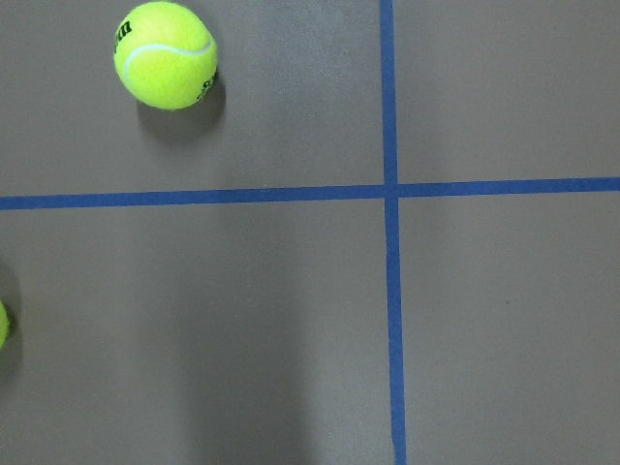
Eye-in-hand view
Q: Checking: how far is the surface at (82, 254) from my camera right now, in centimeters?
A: 34.1 centimeters
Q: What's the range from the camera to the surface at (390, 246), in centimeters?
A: 33.3 centimeters
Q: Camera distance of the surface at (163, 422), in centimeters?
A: 33.6 centimeters
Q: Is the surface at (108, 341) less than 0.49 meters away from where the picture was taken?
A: yep
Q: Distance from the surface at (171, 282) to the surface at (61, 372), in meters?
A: 0.110 meters
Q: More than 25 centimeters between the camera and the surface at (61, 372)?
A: yep
